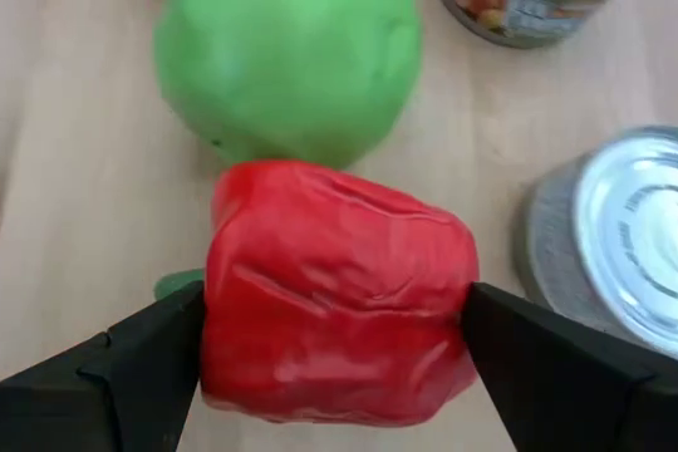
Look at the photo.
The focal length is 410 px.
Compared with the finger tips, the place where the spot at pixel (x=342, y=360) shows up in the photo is lower.
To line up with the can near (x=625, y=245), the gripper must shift right.
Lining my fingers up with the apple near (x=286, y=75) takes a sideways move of 13 mm to the left.
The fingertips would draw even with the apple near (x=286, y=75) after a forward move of 20 mm.
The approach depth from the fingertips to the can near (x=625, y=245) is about 28 mm.
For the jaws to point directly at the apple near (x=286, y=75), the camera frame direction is up.
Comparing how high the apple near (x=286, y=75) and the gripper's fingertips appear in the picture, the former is higher.
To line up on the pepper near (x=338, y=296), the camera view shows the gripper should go up.
